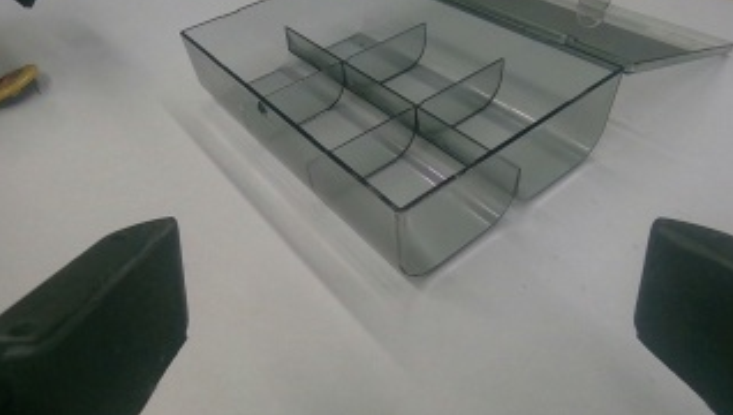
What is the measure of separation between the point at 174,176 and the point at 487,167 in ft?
0.517

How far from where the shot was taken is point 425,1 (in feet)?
0.916

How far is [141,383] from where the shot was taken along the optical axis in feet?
0.246

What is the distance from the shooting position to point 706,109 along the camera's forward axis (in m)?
0.255

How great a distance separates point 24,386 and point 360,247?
15.9 cm

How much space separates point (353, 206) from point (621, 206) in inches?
4.54

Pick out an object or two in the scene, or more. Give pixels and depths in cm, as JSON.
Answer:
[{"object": "divided box", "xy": [411, 111], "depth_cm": 23.5}]

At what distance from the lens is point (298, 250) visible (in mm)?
211

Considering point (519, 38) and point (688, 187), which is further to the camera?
point (519, 38)

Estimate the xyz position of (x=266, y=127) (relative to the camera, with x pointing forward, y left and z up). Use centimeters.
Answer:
(23.2, 4.7, 3.7)

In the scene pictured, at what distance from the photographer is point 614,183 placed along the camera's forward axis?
8.83 inches

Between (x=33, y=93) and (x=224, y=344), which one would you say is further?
(x=33, y=93)

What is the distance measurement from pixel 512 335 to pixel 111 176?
208 millimetres

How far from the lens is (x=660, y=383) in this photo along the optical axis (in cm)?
16.0

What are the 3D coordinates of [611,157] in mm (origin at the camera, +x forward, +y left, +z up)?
(236, -115, 23)

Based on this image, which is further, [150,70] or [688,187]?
[150,70]

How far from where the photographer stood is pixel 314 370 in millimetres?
172

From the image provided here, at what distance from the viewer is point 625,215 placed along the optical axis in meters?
0.210
